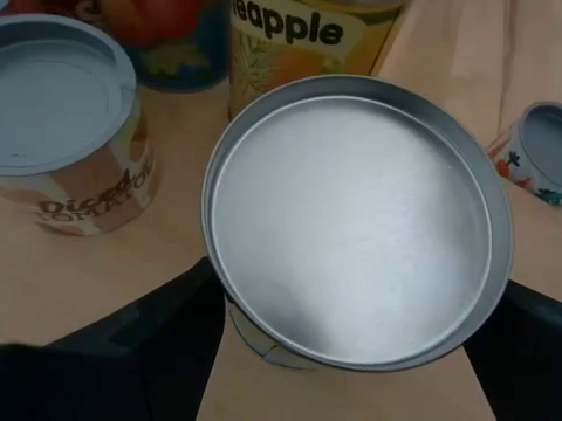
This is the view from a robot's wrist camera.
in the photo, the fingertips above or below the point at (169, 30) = Below.
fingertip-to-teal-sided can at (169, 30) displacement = Left by 7 centimetres, up by 7 centimetres, forward by 8 centimetres.
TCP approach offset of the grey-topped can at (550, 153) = 13 centimetres.
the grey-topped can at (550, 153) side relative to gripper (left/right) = Right.
